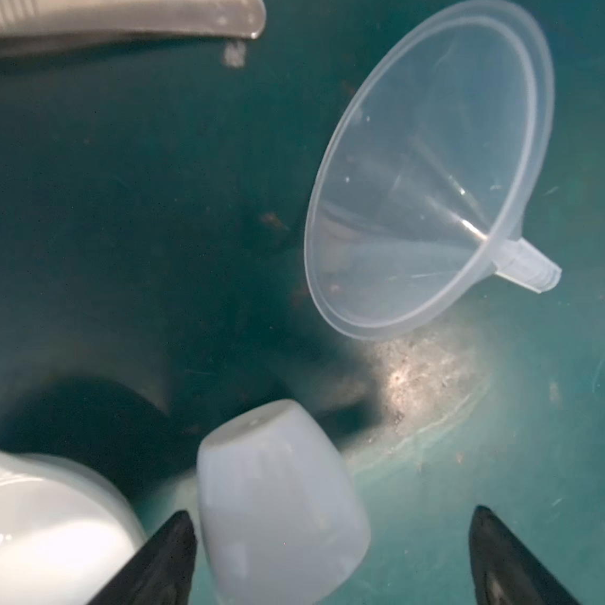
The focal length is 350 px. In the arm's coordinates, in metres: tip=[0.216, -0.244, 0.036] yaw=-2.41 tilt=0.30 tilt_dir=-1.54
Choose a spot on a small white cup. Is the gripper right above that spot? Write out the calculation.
Small white cup: at (282, 510)
Spot straight below the gripper: (310, 461)
Offset right in the picture ≈ -0.012 m
Offset up in the picture ≈ 0.009 m (measured in the arm's xy plane; from this camera angle, the point appears below the landing spot)
Picture right, in the arm's axes = (cos(yaw), sin(yaw)) = (cos(-2.41), sin(-2.41)) = (-0.744, -0.668)
Picture up, in the arm's axes = (-sin(yaw), cos(yaw)) = (0.668, -0.744)
Move = offset right * picture right + offset up * picture up = -0.012 * (-0.744, -0.668) + 0.009 * (0.668, -0.744) = (0.015, 0.001) m
Goal = tip + move = (0.216, -0.244) + (0.015, 0.001) = (0.231, -0.243) m
Length of the move = sqrt(0.015^2 + 0.001^2) = 0.015 m
Lined up (within 0.02 m)? 0.015 < 0.02, so yes
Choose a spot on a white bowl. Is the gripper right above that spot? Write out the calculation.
White bowl: at (3, 528)
Spot straight below the gripper: (310, 461)
Offset right in the picture ≈ -0.078 m
Offset up in the picture ≈ 0.006 m (measured in the arm's xy plane; from this camera angle, the point appears below the landing spot)
Picture right, in the arm's axes = (cos(yaw), sin(yaw)) = (cos(-2.41), sin(-2.41)) = (-0.744, -0.668)
Picture up, in the arm's axes = (-sin(yaw), cos(yaw)) = (0.668, -0.744)
Move = offset right * picture right + offset up * picture up = -0.078 * (-0.744, -0.668) + 0.006 * (0.668, -0.744) = (0.062, 0.048) m
Goal = tip + move = (0.216, -0.244) + (0.062, 0.048) = (0.278, -0.196) m
Length of the move = sqrt(0.062^2 + 0.048^2) = 0.078 m
Lined up (within 0.02 m)? 0.078 >= 0.02, so no
